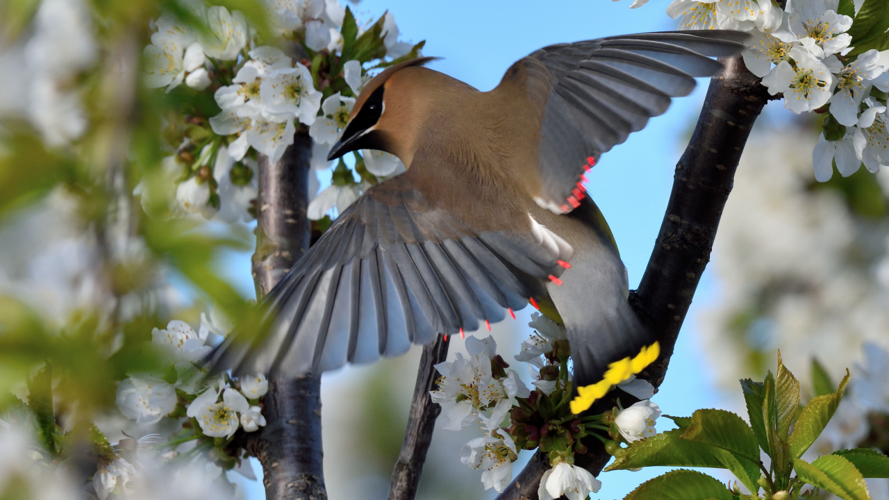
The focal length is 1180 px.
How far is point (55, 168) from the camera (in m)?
0.28
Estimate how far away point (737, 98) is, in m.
0.42
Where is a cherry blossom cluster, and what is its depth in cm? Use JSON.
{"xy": [533, 412], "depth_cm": 40.7}
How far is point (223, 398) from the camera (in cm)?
47.7
